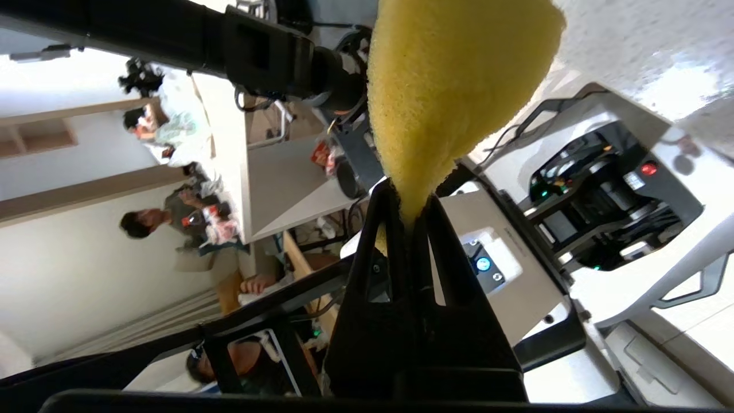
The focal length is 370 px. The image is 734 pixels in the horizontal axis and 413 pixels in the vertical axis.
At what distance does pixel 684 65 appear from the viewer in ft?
0.867

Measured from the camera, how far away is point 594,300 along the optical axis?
105.5 centimetres

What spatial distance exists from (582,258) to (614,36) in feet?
2.996

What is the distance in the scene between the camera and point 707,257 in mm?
869

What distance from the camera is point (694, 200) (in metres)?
0.817

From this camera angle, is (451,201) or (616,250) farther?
(616,250)

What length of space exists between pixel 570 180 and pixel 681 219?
272mm

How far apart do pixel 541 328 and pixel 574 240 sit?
2.002 ft

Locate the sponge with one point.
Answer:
(452, 81)

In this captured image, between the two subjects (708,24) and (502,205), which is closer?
(708,24)

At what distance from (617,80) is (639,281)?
88.5 cm

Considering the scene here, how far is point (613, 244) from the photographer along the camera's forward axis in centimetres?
98.7

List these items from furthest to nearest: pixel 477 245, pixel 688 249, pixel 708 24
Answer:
pixel 688 249 → pixel 477 245 → pixel 708 24

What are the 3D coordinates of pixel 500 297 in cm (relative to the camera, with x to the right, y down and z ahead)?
(13.5, 9.0, 38.3)

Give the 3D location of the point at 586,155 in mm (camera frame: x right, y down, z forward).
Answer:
(579, -149, 986)

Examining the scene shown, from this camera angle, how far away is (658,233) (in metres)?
0.909

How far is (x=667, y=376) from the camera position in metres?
1.155

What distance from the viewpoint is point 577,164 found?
39.89 inches
